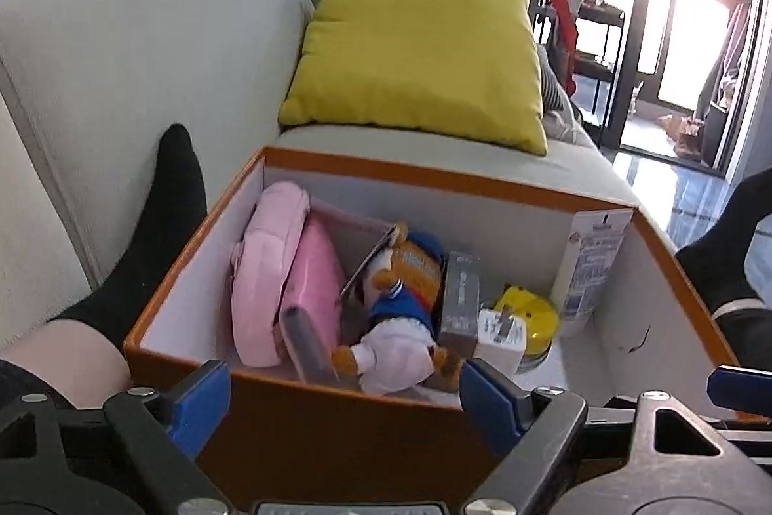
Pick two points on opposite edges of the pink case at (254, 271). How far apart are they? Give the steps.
Real size ≈ 3.4 cm
Endpoints: (233, 268), (288, 277)
Size in pixels = √((288 - 233)² + (277 - 268)²) = 56 px
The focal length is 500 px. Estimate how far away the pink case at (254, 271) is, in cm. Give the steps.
Distance = focal length · real size / size in pixels = 500 · 3.4 / 56 = 30.4 cm
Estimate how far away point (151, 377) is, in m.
0.18
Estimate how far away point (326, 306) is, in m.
0.30
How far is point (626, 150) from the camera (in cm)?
244.7
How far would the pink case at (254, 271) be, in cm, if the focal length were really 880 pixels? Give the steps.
Distance = focal length · real size / size in pixels = 880 · 3.4 / 56 = 53.4 cm
